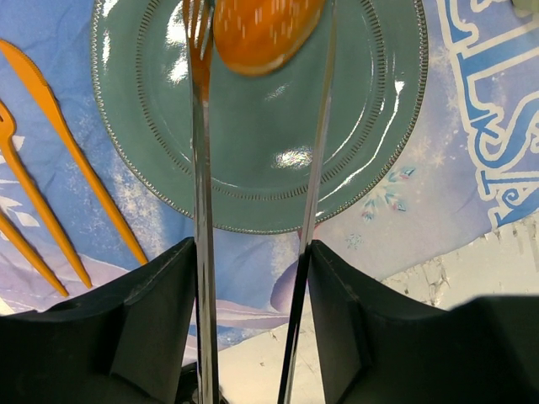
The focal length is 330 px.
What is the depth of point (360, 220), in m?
0.28
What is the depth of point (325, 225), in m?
0.28
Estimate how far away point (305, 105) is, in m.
0.23
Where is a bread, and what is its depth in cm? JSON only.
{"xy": [261, 34], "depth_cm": 17.8}
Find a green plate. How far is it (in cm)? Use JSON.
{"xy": [253, 151], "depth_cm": 24.4}
